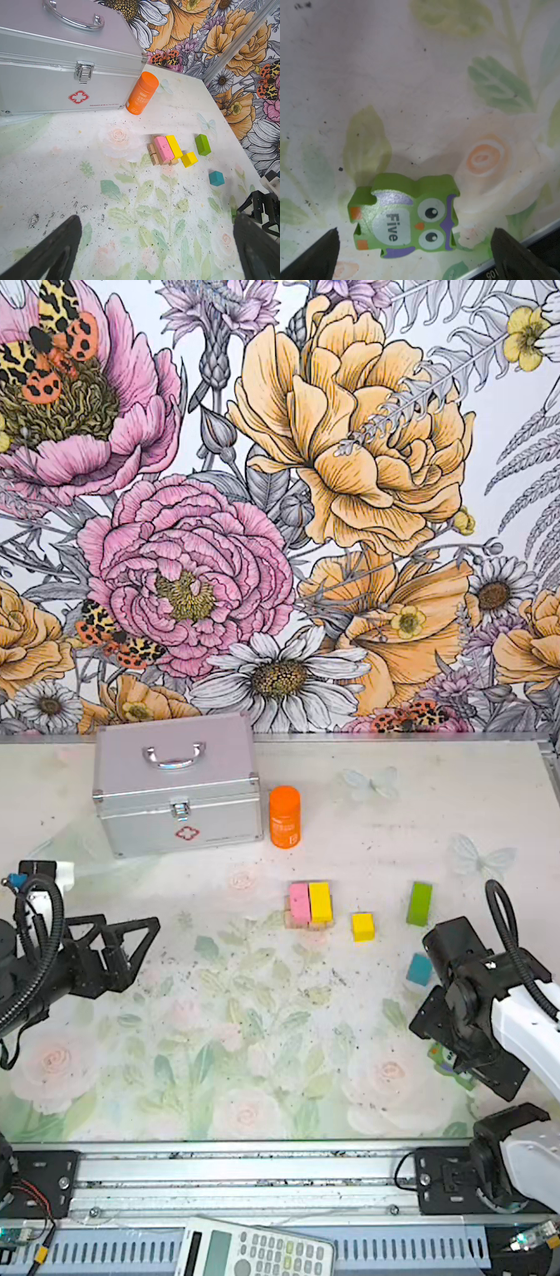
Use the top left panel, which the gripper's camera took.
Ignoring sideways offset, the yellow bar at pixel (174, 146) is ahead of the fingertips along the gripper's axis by twenty-nine centimetres.
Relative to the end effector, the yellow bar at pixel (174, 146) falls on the right.
